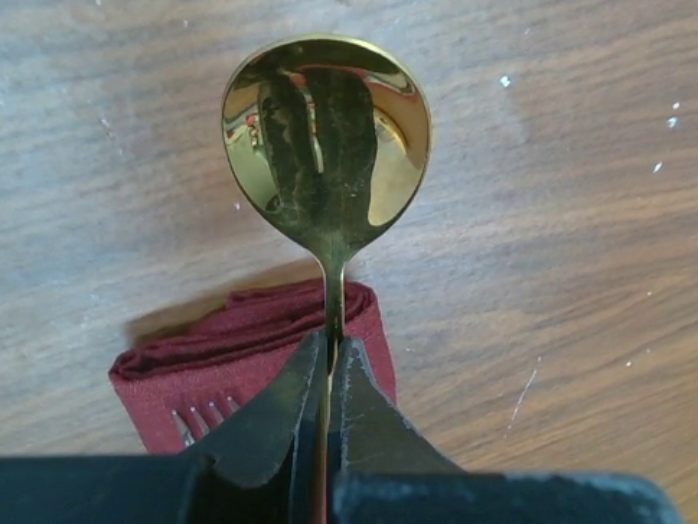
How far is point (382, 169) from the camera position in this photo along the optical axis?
11.6cm

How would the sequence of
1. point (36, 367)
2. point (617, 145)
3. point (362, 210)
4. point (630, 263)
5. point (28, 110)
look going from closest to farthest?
1. point (362, 210)
2. point (28, 110)
3. point (36, 367)
4. point (617, 145)
5. point (630, 263)

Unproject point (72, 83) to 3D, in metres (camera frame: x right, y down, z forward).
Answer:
(-0.087, -0.056, 0.176)

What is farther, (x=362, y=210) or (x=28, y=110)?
(x=28, y=110)

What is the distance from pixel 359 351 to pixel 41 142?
128 millimetres

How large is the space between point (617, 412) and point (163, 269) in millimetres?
231

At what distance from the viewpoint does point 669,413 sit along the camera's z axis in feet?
0.96

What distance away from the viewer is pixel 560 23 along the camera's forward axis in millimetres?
207

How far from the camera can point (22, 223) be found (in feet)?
0.61

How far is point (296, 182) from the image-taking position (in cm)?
11.7

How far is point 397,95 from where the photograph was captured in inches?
4.40

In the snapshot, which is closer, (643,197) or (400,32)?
(400,32)

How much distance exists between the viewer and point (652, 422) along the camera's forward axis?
0.958 ft

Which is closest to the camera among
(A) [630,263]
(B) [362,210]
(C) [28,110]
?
(B) [362,210]

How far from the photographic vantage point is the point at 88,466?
34 mm

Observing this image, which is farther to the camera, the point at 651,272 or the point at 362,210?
the point at 651,272

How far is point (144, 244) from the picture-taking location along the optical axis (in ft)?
0.65

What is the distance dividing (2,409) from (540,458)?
0.24 m

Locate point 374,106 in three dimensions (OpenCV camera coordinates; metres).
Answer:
(0.005, -0.031, 0.112)

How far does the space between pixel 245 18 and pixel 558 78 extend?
4.73 inches

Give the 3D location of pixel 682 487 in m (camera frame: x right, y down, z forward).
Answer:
(0.192, 0.129, 0.316)

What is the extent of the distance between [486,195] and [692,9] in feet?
0.37

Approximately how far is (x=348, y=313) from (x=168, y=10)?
0.12 meters
